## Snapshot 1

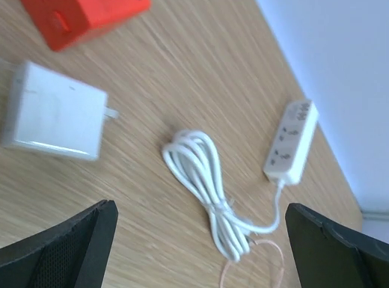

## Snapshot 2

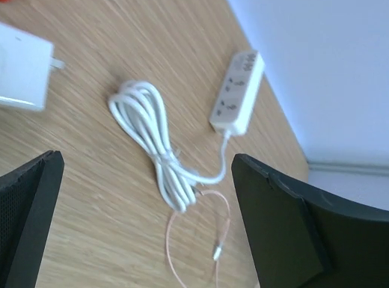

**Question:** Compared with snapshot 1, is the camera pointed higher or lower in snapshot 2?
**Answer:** Lower

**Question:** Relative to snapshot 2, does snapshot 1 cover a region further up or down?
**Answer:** Up

